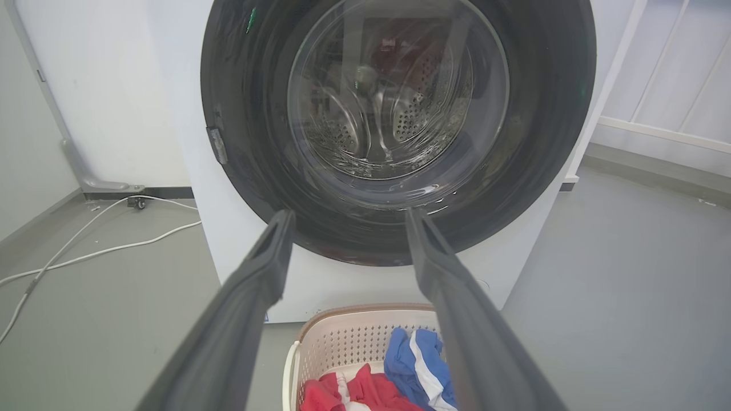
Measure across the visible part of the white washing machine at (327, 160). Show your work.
Actual span ≈ 54.0 cm
Edges: (185, 160), (569, 160)
Span in the image = 569 − 185 = 384 px
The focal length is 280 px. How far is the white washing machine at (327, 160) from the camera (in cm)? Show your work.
Distance = focal length × actual span ÷ span in the image = 280 × 54.0 ÷ 384 = 39.4 cm
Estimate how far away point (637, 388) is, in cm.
52.8
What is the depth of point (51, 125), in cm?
84.9
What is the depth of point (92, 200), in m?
1.029
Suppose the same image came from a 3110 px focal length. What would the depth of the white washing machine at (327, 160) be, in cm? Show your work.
Distance = focal length × actual span ÷ span in the image = 3110 × 54.0 ÷ 384 = 437.3 cm
